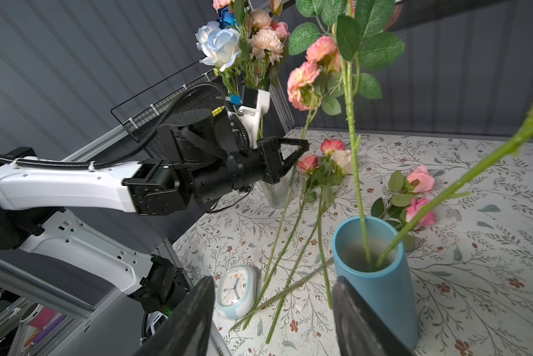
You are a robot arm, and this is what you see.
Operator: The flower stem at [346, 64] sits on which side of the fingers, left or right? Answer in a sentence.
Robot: The answer is right.
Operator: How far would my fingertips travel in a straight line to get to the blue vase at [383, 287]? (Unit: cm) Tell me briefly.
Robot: Looks like 15.0 centimetres.
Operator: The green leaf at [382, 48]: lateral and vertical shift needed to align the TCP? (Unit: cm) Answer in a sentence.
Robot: Move 10.9 centimetres to the right and 10.2 centimetres up to align with the green leaf at [382, 48].
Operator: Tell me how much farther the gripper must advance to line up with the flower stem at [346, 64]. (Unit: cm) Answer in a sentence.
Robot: That'd be 15.3 centimetres.
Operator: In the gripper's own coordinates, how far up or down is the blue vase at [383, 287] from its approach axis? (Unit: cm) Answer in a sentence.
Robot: The up/down offset of the blue vase at [383, 287] from the tool axis, in the gripper's frame, is 8.7 centimetres down.
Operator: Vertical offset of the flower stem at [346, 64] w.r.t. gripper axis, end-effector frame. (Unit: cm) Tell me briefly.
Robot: Approximately 8.9 centimetres up.
